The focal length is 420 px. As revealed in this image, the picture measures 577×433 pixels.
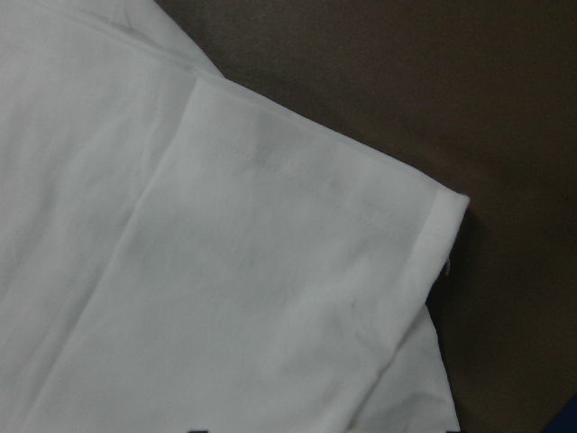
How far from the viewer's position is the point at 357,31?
167mm

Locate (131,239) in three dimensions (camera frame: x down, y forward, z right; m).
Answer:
(0.011, 0.189, -0.072)

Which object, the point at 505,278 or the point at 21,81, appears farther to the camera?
the point at 21,81

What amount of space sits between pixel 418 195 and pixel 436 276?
0.031 m

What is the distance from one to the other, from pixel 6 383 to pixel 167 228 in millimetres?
117

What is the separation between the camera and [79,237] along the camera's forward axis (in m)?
0.196

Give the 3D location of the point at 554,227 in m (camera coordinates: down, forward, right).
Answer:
(0.005, 0.150, 0.095)

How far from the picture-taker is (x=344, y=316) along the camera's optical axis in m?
0.164

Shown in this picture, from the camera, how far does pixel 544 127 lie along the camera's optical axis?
15.0 cm

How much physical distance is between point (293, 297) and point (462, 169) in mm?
82

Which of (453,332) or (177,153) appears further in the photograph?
(177,153)

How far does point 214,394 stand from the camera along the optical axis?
17.8 cm

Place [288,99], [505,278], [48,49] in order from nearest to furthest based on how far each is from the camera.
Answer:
[505,278] < [288,99] < [48,49]

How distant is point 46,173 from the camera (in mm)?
201

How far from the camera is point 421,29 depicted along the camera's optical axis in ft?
0.529

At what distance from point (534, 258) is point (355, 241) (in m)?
0.064

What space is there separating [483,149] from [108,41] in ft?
0.555

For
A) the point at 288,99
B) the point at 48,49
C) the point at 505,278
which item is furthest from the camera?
the point at 48,49

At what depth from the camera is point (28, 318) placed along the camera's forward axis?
0.663 feet

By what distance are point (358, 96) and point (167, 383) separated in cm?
14.8

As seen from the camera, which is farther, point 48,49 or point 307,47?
point 48,49

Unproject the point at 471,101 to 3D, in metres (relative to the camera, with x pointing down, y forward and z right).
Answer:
(-0.043, 0.156, 0.068)

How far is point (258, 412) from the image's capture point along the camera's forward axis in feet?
0.568
